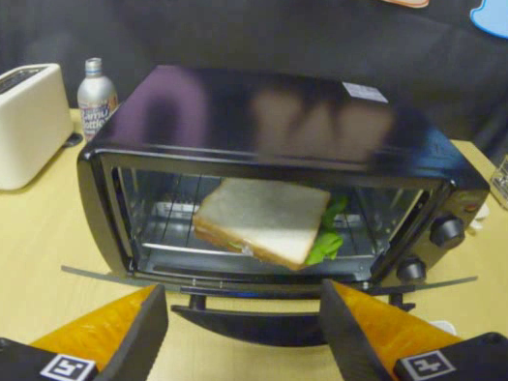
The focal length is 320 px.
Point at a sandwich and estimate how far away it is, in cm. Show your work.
Pixel: (266, 221)
Opposite edges: (206, 198), (341, 241)
Span in pixels = √((341 − 206)² + (241 − 198)²) = 142 px
Real span ≈ 12.5 cm
Depth = focal length × real span / span in pixels = 320 × 12.5 / 142 = 28.2 cm
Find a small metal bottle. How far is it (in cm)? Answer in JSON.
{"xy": [96, 96], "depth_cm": 41.3}
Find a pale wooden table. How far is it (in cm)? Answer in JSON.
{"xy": [11, 250], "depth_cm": 29.9}
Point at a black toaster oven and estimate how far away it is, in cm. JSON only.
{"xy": [282, 178], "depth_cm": 20.3}
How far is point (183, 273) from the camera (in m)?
0.287
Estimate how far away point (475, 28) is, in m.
0.537
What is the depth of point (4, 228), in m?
0.327
